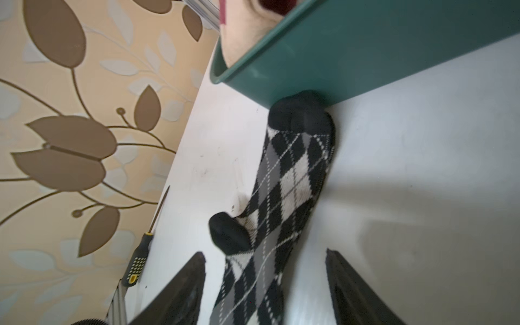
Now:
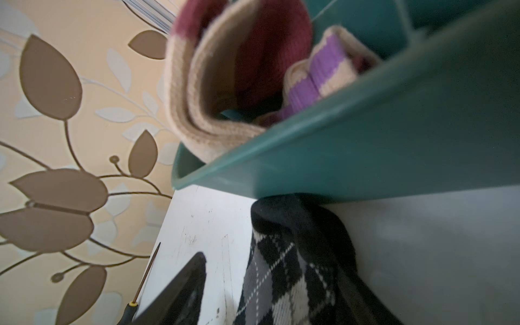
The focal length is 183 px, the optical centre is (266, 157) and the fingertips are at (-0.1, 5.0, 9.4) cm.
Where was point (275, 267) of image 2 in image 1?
[283, 156]
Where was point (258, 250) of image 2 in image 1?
[271, 145]
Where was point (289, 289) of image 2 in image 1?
[293, 165]
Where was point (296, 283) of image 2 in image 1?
[299, 160]
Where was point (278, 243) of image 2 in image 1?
[287, 137]
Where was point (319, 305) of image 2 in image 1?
[316, 162]
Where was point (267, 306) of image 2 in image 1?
[276, 181]
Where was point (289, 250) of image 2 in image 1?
[296, 139]
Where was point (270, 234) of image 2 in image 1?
[282, 130]
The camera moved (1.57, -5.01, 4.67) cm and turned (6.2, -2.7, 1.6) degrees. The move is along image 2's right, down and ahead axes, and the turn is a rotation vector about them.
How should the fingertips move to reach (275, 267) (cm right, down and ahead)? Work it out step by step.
Same point in image 1: (283, 156)
Lens distortion: small
Without the rotation = (283, 156) rotated by (-6.2, 2.7, -1.6) degrees = (292, 175)
Disparity in y = 175 − 267 = -92 px
Pixels from centre = 175 − 157 = 18 px
Depth = (focal length × move down − pixels from centre × move ahead) / disparity = (183 × (-5.01) − 18 × 4.67) / (-92) = (-916.83 − 84.06) / (-92) = -1000.89 / (-92) = 10.9 cm
Right of the camera ≈ 0.5 cm
Down from the camera ≈ 6.1 cm
Offset = (right, down, depth) − fingertips = (0.5, 6.1, 10.9) − (-0.1, 5.0, 9.4) = (0.6, 1.1, 1.5) cm
Would the fingertips close on that exact spot? maybe
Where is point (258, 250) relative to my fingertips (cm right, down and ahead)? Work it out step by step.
Same point in image 1: (271, 145)
Lens distortion: small
Without the rotation = (271, 145) rotated by (-6.2, 2.7, -1.6) degrees = (280, 165)
Disparity in y = 165 − 250 = -85 px
Pixels from centre = 165 − 157 = 8 px
Depth = (focal length × move down − pixels from centre × move ahead) / disparity = (183 × (-5.01) − 8 × 4.67) / (-85) = (-916.83 − 37.36) / (-85) = -954.19 / (-85) = 11.2 cm
Right of the camera ≈ -0.5 cm
Down from the camera ≈ 5.3 cm
Offset = (right, down, depth) − fingertips = (-0.5, 5.3, 11.2) − (-0.1, 5.0, 9.4) = (-0.4, 0.3, 1.8) cm
Would the fingertips close on that exact spot? maybe
